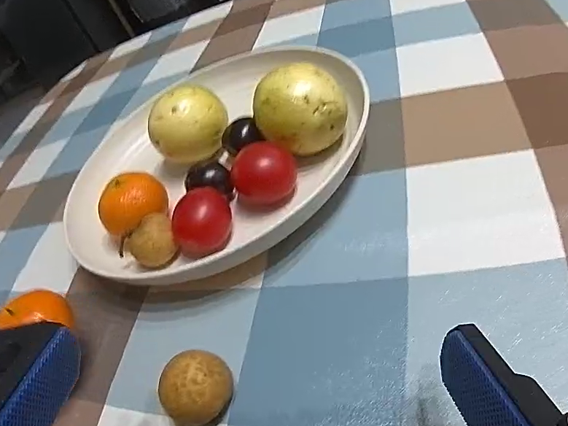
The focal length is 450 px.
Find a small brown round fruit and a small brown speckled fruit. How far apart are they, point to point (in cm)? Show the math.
Small brown round fruit: at (152, 245), depth ≈ 21.5 cm
Small brown speckled fruit: at (196, 383), depth ≈ 14.8 cm
Gap in the image plane ≈ 5.3 cm
Depth gap = 21.5 - 14.8 = 6.7 cm
Total distance = sqrt(gap in the image plane^2 + depth gap^2) = sqrt(5.3^2 + 6.7^2) = 8.5 cm
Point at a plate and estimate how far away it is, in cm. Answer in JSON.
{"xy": [127, 149], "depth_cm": 31.9}
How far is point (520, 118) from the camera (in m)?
0.203
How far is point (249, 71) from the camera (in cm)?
32.1
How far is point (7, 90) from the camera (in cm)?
280.9
